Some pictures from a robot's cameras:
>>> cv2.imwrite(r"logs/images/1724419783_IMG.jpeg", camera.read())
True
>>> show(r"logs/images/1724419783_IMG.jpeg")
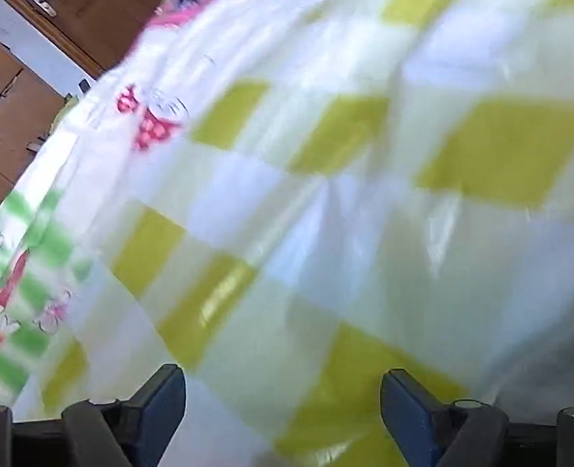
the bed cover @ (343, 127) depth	25.4 centimetres
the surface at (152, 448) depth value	10.5 centimetres
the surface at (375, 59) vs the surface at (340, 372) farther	the surface at (375, 59)
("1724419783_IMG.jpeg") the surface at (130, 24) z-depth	245.4 centimetres
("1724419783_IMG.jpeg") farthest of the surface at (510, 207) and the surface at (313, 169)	the surface at (313, 169)
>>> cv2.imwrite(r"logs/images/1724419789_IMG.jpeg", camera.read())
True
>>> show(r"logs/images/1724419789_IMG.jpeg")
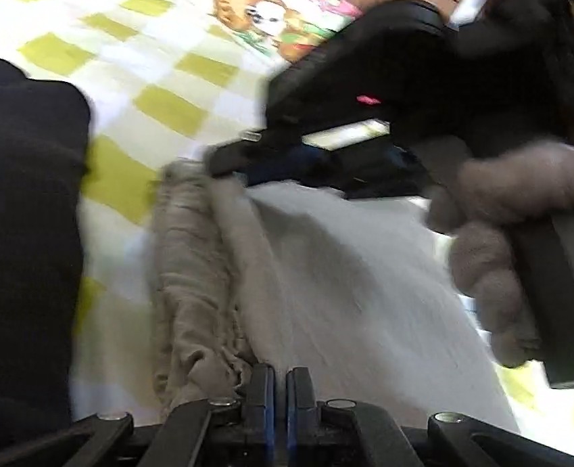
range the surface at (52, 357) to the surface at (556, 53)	21.3 centimetres
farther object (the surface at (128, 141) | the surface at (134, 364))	the surface at (128, 141)
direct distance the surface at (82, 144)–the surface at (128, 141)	6.7 centimetres
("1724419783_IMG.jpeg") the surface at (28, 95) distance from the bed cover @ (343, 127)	194.6 centimetres
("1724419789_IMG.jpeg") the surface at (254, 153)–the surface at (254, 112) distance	20.5 centimetres
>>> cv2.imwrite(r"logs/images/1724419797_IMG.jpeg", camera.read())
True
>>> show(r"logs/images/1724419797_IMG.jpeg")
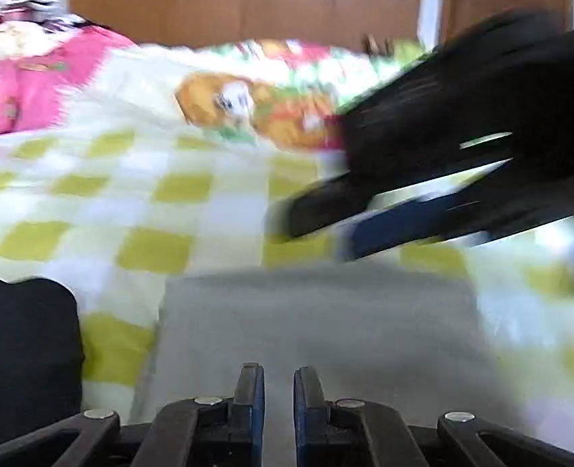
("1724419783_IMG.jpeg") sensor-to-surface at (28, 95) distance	179.6 centimetres
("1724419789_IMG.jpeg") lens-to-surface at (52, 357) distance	15.8 centimetres
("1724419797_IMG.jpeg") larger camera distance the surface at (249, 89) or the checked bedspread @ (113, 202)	the surface at (249, 89)
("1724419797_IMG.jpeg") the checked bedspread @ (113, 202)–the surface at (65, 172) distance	10.3 centimetres
